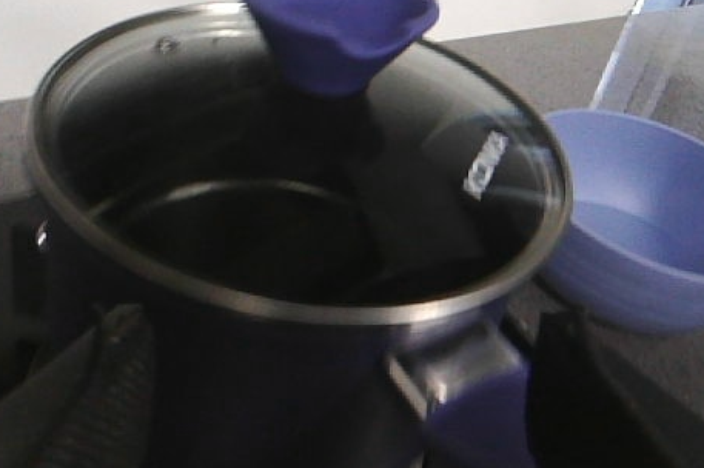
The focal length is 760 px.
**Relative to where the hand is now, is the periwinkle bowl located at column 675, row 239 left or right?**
Should be right.

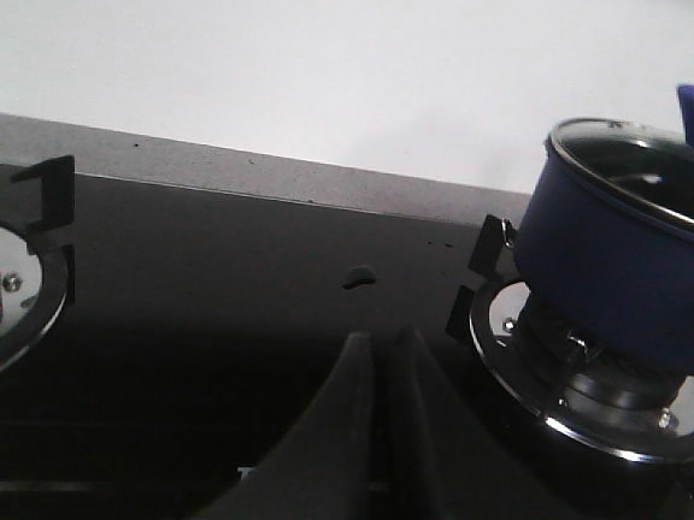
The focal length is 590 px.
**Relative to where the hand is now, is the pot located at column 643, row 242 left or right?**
Should be right.

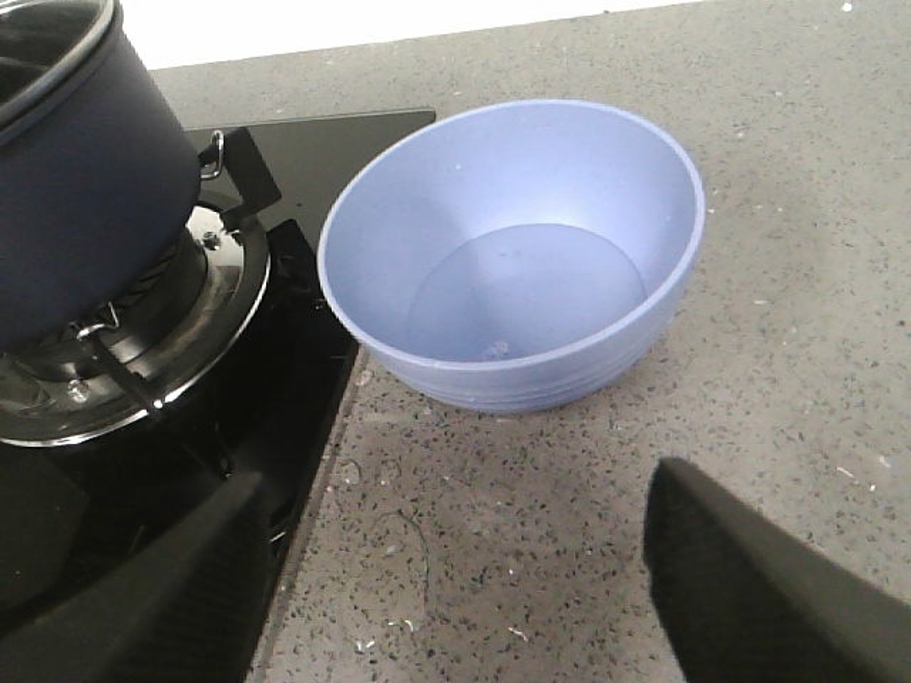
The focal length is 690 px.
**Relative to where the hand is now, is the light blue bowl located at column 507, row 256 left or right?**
Should be right.

